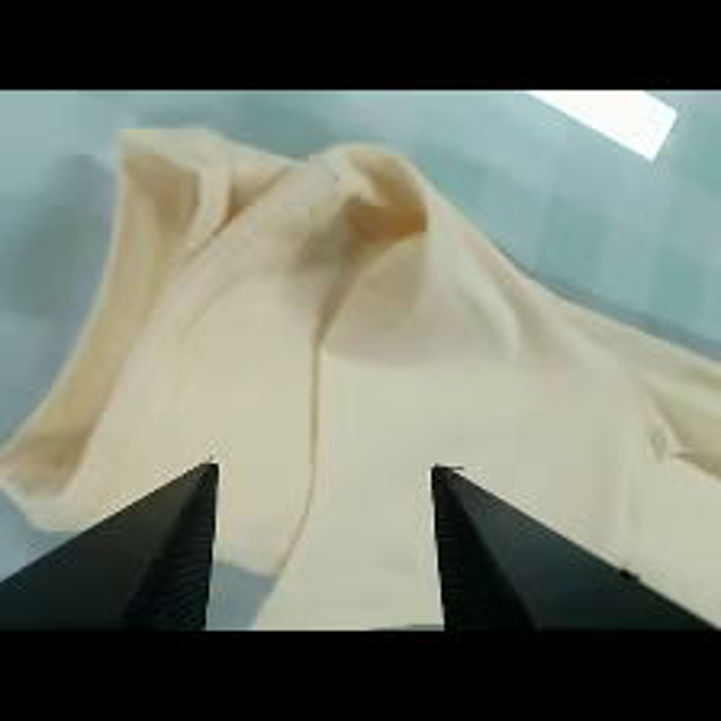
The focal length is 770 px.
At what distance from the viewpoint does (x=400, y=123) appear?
1.060 ft

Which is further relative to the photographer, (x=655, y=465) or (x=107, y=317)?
(x=655, y=465)

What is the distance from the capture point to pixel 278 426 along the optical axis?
302mm

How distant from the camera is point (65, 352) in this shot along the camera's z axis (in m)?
0.263

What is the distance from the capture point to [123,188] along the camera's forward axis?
26.7cm

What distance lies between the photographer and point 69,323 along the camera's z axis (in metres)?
0.264

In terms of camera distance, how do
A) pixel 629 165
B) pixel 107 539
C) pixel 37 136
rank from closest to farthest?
pixel 107 539, pixel 37 136, pixel 629 165

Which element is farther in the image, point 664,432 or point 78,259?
point 664,432

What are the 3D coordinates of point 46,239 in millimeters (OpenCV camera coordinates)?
(-97, -45, 259)

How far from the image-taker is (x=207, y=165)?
0.889 feet

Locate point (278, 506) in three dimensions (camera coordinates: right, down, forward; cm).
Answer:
(-2.2, 5.2, 30.2)

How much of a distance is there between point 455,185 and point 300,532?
0.163 metres

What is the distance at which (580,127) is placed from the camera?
0.371 m

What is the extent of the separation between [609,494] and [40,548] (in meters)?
0.269

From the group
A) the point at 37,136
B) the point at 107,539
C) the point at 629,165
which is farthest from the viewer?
the point at 629,165

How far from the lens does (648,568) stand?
1.320 feet

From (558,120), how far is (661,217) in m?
0.082

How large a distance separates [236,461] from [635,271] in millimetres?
230

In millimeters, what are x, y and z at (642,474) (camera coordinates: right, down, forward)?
(157, 52, 397)

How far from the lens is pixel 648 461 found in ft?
1.308

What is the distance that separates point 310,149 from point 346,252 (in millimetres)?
43

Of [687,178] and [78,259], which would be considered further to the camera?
[687,178]

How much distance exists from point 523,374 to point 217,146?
17.5 centimetres
